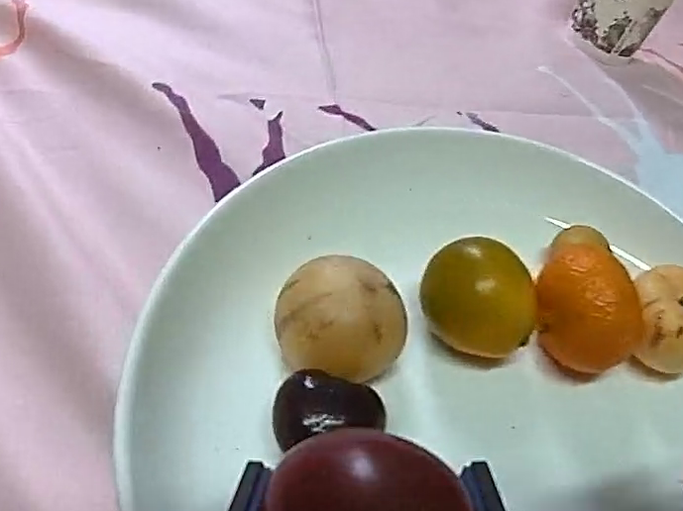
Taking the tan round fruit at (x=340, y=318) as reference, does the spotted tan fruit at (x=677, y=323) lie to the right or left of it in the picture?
right
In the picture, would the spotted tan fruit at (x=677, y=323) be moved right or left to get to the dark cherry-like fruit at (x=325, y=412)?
left
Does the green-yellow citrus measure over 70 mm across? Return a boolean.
False
